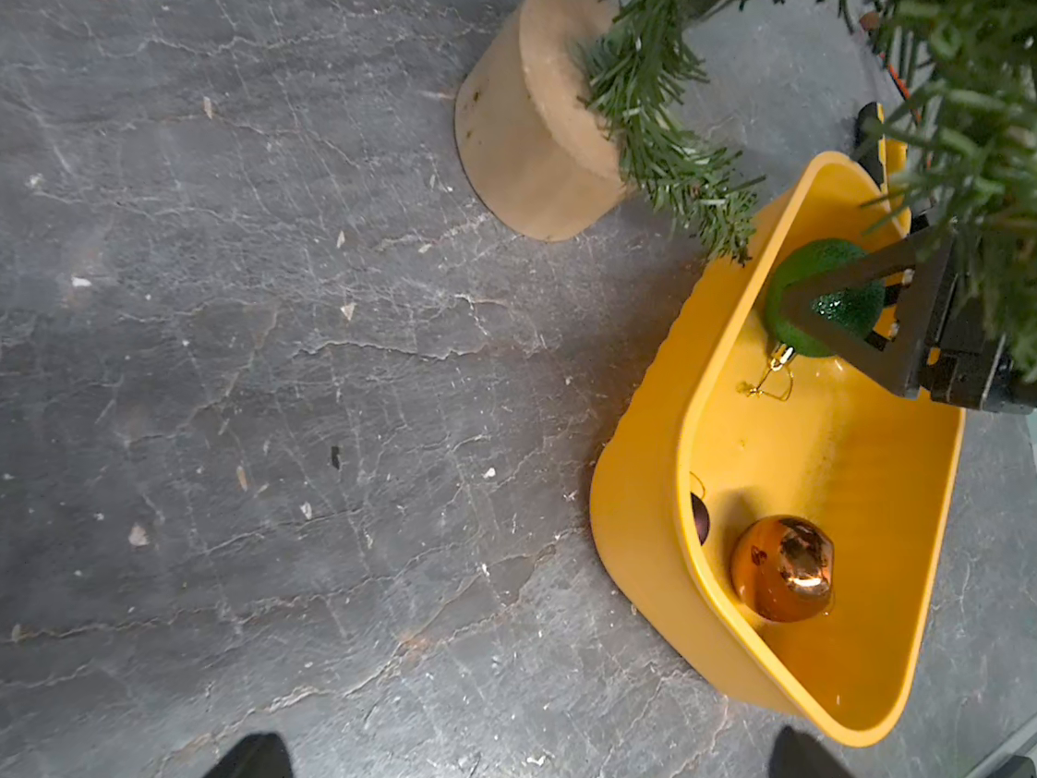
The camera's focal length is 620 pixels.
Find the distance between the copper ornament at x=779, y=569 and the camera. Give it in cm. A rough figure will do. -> about 30 centimetres
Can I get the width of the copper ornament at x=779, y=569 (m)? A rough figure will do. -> about 0.05 metres
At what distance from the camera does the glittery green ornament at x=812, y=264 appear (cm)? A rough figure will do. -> about 32 centimetres
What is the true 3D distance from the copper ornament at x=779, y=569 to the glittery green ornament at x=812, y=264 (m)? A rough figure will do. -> about 0.15 metres
